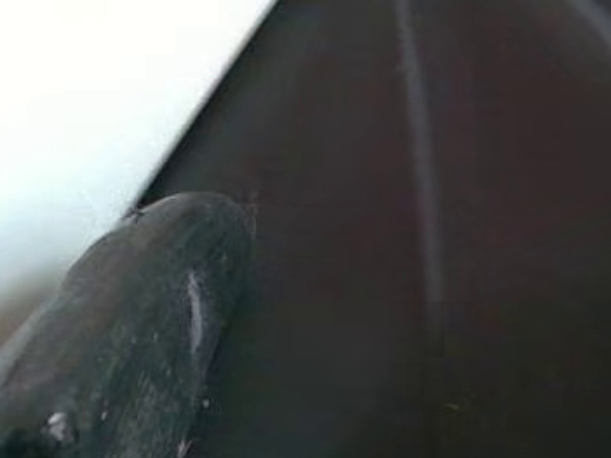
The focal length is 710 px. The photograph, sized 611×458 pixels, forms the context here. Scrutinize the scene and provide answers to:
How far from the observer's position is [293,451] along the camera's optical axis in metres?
0.09

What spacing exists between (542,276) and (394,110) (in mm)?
41

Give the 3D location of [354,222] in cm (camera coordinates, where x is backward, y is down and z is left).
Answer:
(-10.9, -0.1, -0.8)

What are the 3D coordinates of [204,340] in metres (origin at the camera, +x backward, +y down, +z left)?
(-0.080, 0.012, 0.011)

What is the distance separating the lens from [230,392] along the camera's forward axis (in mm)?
95

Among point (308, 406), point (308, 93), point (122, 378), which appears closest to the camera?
point (122, 378)

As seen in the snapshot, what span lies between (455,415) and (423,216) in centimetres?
3.1

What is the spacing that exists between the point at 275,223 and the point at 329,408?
0.03 metres

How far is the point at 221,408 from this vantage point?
0.09 m

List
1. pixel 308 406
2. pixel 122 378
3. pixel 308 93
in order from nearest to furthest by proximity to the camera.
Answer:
pixel 122 378
pixel 308 406
pixel 308 93

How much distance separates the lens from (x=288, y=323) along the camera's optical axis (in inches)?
3.95

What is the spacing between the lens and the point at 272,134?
0.405 feet

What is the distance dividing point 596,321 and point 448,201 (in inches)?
1.14

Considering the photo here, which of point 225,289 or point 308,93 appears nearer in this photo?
point 225,289

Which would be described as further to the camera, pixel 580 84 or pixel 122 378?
pixel 580 84

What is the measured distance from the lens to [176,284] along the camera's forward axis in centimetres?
7.5

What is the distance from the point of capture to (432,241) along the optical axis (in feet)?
0.34

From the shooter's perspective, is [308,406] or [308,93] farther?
[308,93]

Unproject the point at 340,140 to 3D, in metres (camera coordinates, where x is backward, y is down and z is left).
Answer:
(-0.120, -0.015, -0.006)

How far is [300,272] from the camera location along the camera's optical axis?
105 millimetres

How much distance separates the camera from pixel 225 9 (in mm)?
124

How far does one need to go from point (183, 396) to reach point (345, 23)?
8.6cm

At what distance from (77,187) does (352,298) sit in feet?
0.13
